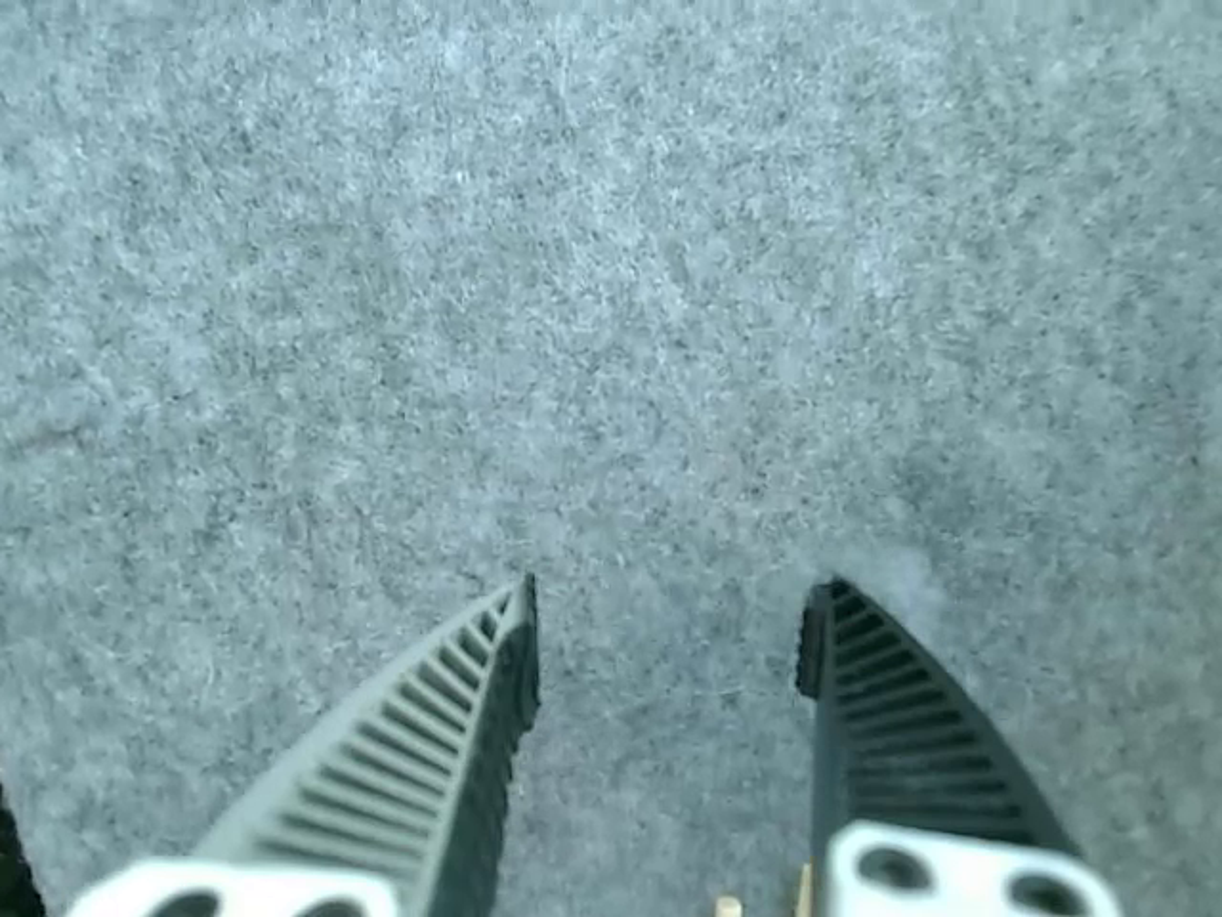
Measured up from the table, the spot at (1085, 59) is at 0.0 centimeters.
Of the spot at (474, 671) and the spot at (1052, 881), the spot at (1052, 881) is higher.
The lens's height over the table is 17.7 centimeters.
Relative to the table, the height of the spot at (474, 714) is 8.0 centimeters.
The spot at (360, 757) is 8.8 centimeters above the table.
